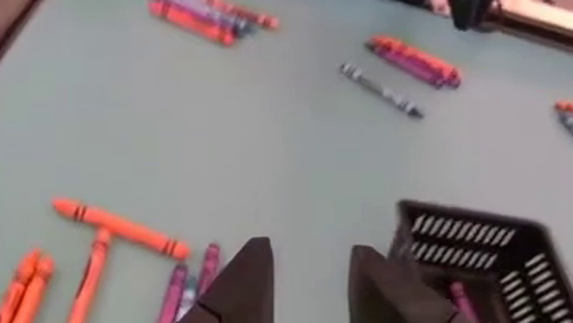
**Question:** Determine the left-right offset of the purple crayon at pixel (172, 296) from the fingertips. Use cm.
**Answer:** Left 6.6 centimetres.

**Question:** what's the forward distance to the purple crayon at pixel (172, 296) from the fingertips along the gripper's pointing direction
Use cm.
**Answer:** 16.0 centimetres.

